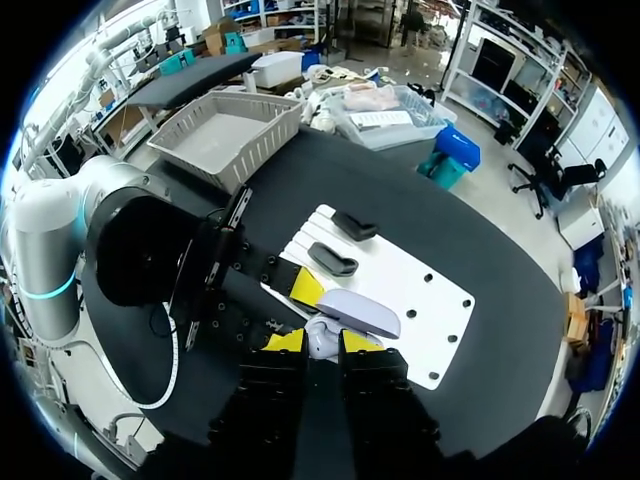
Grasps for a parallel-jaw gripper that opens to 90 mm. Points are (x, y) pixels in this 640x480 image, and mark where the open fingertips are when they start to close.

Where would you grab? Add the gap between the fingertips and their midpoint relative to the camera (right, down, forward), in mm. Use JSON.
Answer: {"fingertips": [[325, 280], [340, 251]], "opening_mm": 47, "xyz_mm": [12, 19, 285]}

